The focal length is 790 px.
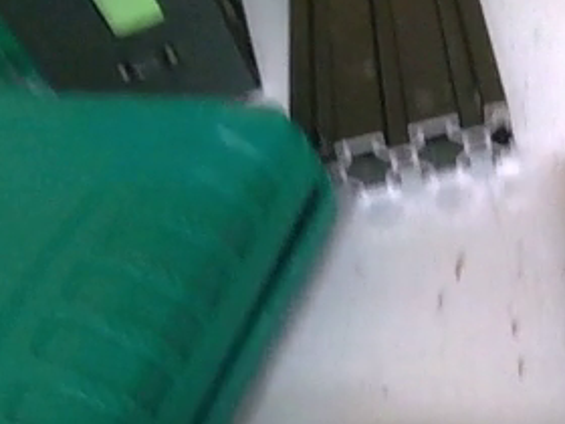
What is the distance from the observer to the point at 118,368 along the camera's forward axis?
6.06 inches

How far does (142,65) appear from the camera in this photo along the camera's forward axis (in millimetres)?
257

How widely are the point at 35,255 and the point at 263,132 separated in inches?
2.18

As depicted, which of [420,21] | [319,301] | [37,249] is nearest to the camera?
[37,249]

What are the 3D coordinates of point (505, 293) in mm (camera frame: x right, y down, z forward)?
(53, 20, 183)

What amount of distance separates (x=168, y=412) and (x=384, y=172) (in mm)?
91

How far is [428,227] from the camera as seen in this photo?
0.671 ft

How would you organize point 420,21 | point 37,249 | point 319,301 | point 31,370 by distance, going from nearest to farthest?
point 31,370 → point 37,249 → point 319,301 → point 420,21

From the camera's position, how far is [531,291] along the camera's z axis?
0.180 metres

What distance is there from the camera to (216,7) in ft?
0.806

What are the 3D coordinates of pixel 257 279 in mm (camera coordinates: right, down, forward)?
(-5, 15, 177)

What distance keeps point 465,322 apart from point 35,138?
0.112 m

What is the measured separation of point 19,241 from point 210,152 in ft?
0.147

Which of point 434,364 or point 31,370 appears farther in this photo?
point 434,364

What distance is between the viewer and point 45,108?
20.9cm

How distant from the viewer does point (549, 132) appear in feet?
0.693

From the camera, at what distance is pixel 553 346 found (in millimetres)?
169

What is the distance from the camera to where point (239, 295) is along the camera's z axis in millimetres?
173

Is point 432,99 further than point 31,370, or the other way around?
point 432,99

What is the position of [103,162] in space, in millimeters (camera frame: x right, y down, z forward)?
(-39, -11, 187)

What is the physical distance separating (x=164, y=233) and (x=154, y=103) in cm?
4.1

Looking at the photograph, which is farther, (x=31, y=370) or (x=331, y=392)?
(x=331, y=392)
